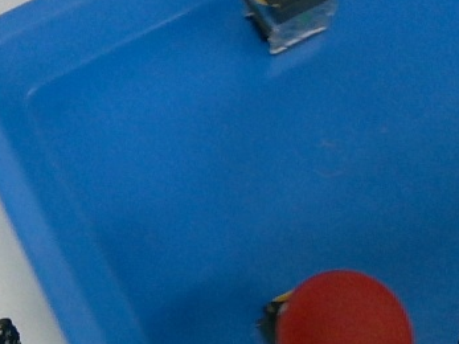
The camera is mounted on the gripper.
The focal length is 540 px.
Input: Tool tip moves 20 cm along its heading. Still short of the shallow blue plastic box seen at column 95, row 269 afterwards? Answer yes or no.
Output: No.
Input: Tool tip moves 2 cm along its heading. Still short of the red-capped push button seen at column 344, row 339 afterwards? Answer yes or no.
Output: Yes.
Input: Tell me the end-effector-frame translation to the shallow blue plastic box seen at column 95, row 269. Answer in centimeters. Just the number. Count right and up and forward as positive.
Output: -5.2, -6.5, 11.0
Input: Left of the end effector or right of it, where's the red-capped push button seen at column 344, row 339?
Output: right
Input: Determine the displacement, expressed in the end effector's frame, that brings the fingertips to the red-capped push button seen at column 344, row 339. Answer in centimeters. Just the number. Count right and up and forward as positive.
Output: 3.1, -3.3, 3.4
